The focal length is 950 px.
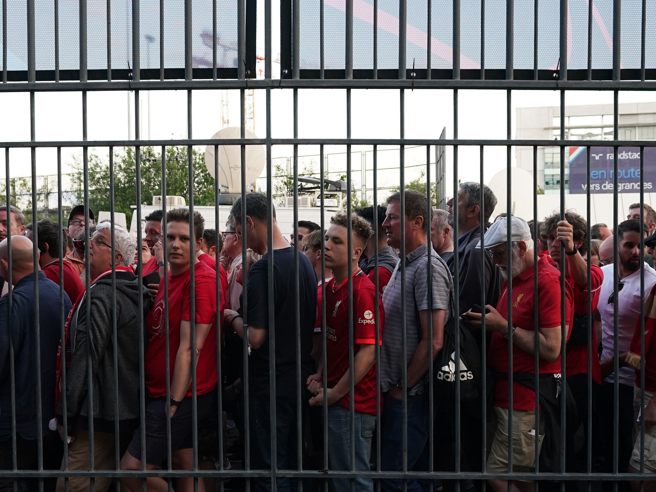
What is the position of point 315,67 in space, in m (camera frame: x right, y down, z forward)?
(-0.06, -0.90, 4.86)

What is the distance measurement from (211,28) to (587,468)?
2919 mm

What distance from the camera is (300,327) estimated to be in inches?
194

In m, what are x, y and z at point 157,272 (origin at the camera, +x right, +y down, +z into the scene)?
(-1.04, 0.16, 5.87)

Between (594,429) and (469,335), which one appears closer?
(469,335)

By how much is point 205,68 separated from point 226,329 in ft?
6.75

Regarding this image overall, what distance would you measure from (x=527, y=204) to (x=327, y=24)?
3.46 m

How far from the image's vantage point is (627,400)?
586 cm

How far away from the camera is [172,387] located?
5.01m

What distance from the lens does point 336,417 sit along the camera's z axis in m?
5.01

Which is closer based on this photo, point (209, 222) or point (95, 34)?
point (95, 34)

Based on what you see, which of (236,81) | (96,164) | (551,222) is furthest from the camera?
(96,164)

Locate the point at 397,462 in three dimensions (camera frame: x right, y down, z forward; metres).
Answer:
(0.38, 1.16, 5.10)

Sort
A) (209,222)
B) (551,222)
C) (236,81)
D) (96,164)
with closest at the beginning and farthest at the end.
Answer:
1. (236,81)
2. (551,222)
3. (96,164)
4. (209,222)

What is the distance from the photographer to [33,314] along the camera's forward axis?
5.13m

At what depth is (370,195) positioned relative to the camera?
18.3ft

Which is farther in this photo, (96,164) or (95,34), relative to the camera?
(96,164)

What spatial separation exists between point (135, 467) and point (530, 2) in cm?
317

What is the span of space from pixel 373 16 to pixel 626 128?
1252 inches

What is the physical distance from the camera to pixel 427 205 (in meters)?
4.63

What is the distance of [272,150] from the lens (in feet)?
15.8

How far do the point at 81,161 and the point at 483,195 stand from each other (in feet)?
6.64

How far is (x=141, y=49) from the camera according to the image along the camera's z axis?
4.87 meters
